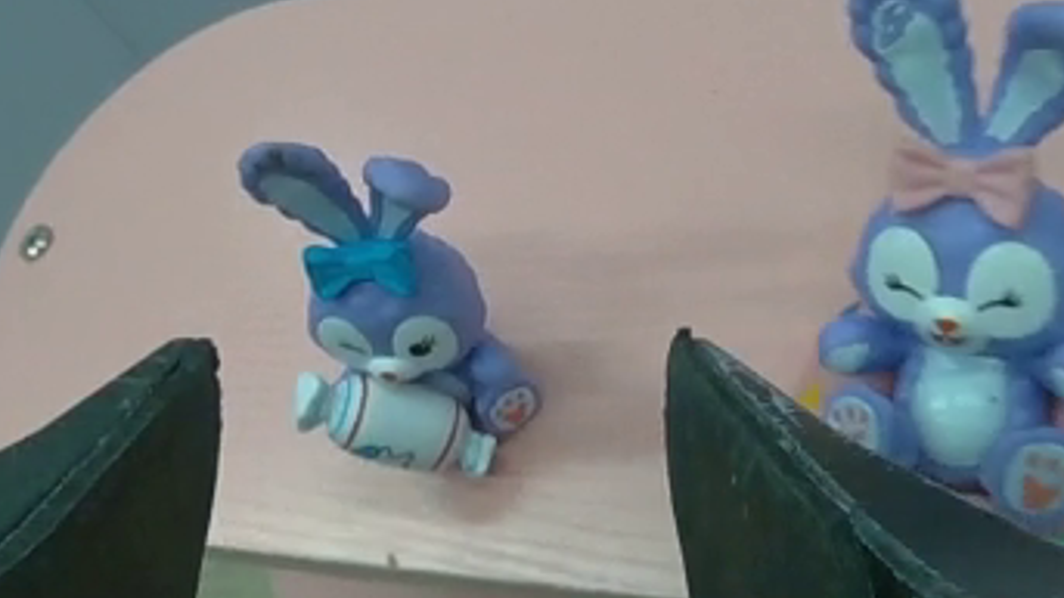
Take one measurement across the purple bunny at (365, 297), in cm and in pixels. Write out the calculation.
Physical size ≈ 3.2 cm
Edge pixels: (312, 322), (458, 255)
Size in pixels = √((458 − 312)² + (322 − 255)²) = 161 px
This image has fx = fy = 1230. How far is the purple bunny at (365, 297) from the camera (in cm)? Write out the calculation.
Depth = focal length × physical size ÷ size in pixels = 1230 × 3.2 ÷ 161 = 24.4 cm
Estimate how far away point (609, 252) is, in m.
0.280
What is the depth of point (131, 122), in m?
0.404
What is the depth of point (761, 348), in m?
0.249
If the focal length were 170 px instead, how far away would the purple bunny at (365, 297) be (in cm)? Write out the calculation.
Depth = focal length × physical size ÷ size in pixels = 170 × 3.2 ÷ 161 = 3.4 cm
